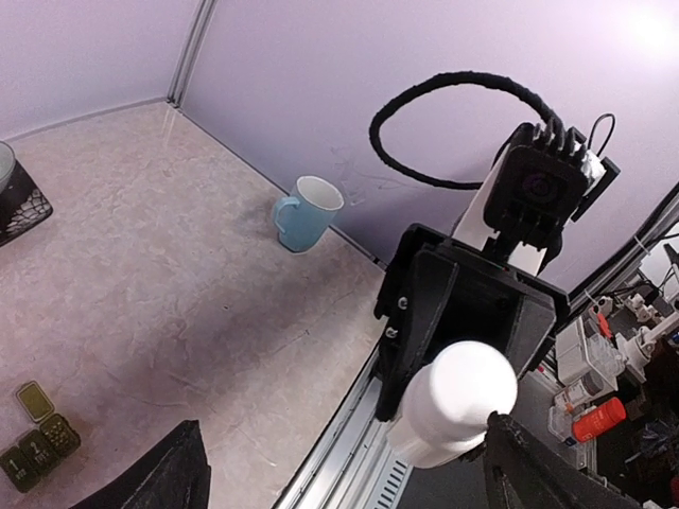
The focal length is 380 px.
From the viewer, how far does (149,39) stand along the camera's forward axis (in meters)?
0.64

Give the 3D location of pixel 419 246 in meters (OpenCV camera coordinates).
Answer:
(0.042, -0.005, 0.196)

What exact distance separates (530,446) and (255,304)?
1.568 ft

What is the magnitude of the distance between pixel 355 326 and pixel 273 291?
0.462 ft

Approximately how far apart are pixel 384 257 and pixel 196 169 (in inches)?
16.70

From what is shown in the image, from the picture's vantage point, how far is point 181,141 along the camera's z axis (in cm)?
70.0

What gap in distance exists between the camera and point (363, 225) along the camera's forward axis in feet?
2.61

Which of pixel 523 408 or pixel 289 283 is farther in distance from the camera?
pixel 523 408

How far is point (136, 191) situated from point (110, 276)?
18.3cm

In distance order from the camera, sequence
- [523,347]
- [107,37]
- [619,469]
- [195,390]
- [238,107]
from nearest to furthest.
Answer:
[523,347], [195,390], [107,37], [238,107], [619,469]

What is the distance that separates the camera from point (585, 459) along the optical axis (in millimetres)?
590

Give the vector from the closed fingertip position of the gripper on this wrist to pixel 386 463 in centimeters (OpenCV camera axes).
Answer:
(5.8, 21.7, 33.4)

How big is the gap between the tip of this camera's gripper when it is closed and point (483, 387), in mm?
42

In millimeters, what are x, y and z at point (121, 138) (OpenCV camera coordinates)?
(-425, -226, 617)

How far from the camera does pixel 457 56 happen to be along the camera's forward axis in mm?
566

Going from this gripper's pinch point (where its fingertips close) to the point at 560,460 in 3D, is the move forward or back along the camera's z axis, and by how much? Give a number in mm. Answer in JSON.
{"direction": "back", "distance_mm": 31}

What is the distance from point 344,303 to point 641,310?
973 millimetres

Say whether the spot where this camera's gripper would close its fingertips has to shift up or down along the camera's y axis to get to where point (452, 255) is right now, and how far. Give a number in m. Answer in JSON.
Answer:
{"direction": "up", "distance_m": 0.051}

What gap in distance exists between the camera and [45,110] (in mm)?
524

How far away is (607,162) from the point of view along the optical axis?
1.216 ft

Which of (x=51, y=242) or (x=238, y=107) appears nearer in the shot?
(x=51, y=242)

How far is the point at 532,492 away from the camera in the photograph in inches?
2.54

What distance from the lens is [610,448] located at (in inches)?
79.32

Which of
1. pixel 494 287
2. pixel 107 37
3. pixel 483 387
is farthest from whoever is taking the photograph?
pixel 107 37

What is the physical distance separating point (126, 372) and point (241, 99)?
652 millimetres

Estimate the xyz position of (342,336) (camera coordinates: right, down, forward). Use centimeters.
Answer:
(0.2, 12.2, 55.4)
